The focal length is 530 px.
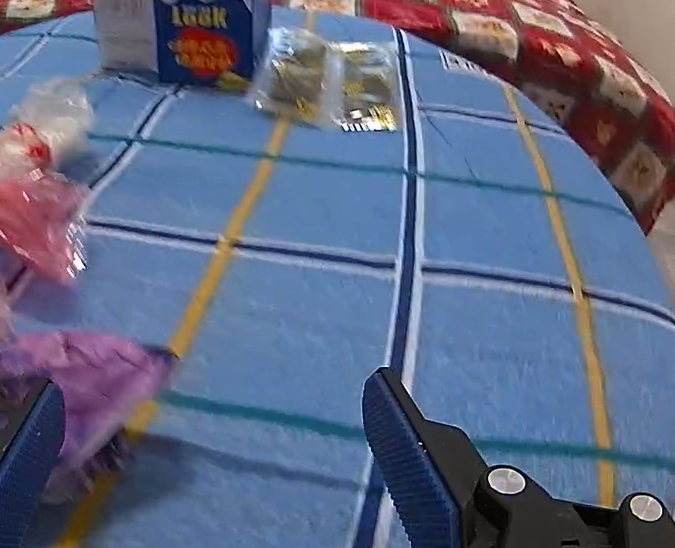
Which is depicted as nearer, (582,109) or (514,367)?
(514,367)

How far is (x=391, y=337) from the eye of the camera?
198 mm

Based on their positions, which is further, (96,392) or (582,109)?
(582,109)

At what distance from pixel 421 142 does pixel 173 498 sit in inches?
9.51

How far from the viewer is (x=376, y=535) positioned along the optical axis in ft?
0.458

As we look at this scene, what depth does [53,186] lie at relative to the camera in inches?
7.63

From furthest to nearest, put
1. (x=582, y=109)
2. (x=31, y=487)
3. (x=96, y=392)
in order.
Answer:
(x=582, y=109) → (x=96, y=392) → (x=31, y=487)

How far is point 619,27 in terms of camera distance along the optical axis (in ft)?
6.568

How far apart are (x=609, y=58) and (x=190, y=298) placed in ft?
2.135

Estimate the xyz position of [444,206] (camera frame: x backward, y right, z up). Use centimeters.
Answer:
(-26.3, 5.5, 3.3)

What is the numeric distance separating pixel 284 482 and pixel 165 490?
0.036 meters

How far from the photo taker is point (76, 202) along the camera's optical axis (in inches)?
7.88

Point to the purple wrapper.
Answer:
(11, 396)

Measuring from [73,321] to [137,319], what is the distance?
0.026m

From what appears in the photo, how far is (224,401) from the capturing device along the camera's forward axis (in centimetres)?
16.9

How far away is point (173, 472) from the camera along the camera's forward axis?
14.7 centimetres

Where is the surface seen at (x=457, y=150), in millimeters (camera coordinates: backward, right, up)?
(-302, 73, 71)

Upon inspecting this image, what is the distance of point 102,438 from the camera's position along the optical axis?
0.406ft
